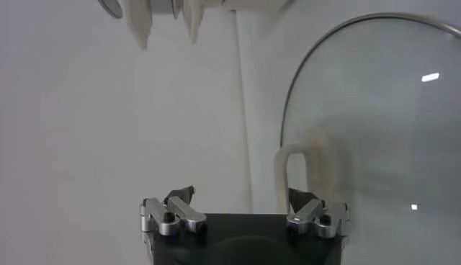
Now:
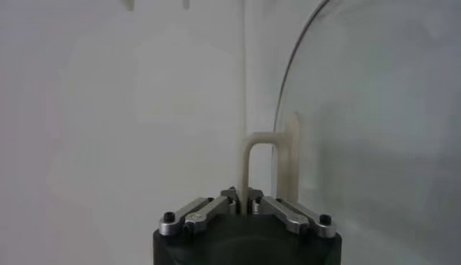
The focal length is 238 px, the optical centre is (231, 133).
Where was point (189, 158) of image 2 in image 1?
[193, 178]
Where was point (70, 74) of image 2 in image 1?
[72, 105]
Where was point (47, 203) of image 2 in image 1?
[52, 236]
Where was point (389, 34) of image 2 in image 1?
[382, 67]
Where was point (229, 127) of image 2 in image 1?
[230, 145]
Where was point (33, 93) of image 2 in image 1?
[35, 126]
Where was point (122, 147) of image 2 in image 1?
[126, 173]
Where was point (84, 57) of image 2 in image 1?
[85, 87]
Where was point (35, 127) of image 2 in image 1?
[38, 159]
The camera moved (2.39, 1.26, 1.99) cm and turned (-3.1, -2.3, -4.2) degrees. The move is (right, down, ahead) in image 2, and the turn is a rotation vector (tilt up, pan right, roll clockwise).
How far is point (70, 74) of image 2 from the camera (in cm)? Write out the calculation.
In image 1: (72, 105)
Lens distortion: small
Corrected for the turn = (72, 105) rotated by (3.1, 2.3, 4.2) degrees = (87, 82)
Shift in x = 87 - 70 = 17 px
Pixels from centre = 87 - 231 = -144 px
Depth = (focal length * move right - pixels from centre * move ahead) / shift = (238 * 2.39 - (-144) * 1.99) / 17 = (568.82 - (-286.56)) / 17 = 855.38 / 17 = 50.3 cm
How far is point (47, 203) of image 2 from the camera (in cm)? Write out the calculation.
In image 1: (52, 236)
Lens distortion: small
Corrected for the turn = (52, 236) rotated by (3.1, 2.3, 4.2) degrees = (64, 206)
Shift in x = 64 - 47 = 17 px
Pixels from centre = 64 - 231 = -167 px
Depth = (focal length * move right - pixels from centre * move ahead) / shift = (238 * 2.39 - (-167) * 1.99) / 17 = (568.82 - (-332.33)) / 17 = 901.15 / 17 = 53.0 cm
